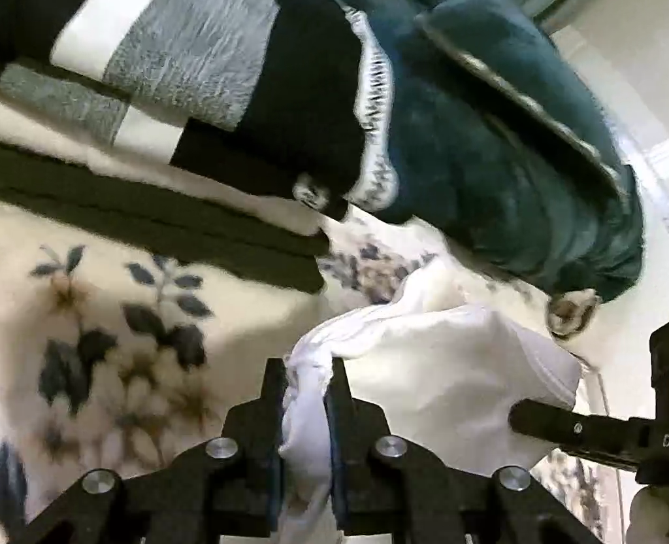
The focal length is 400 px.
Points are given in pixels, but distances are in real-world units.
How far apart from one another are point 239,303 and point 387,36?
539 mm

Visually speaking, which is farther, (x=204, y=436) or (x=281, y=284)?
(x=281, y=284)

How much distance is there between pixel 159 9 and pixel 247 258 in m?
0.194

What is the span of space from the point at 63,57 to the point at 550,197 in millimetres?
582

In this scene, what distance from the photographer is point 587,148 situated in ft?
1.525

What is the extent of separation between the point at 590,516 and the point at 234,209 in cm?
83.0

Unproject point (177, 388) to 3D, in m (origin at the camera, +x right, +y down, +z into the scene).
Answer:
(-0.104, 0.079, 0.246)

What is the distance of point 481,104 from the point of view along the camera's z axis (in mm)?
482

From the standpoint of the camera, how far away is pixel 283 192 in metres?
0.249

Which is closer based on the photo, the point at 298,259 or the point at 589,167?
the point at 298,259

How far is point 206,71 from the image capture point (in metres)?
0.189

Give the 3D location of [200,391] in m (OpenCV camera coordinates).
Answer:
(-0.091, 0.083, 0.255)

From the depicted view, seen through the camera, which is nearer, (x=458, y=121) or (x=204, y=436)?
(x=204, y=436)

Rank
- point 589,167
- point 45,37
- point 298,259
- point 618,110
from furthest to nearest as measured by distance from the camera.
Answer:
point 618,110 > point 589,167 > point 298,259 > point 45,37

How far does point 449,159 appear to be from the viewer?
19.66 inches

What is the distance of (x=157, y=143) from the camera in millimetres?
205

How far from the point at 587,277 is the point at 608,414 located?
1.268ft

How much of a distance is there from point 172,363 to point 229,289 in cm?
8.0

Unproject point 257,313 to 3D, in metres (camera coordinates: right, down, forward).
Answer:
(-0.062, 0.034, 0.318)

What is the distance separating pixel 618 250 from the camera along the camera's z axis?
2.276 ft

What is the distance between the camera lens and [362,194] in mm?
256

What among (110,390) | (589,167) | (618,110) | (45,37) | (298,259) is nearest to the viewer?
(45,37)

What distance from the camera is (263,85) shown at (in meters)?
0.206
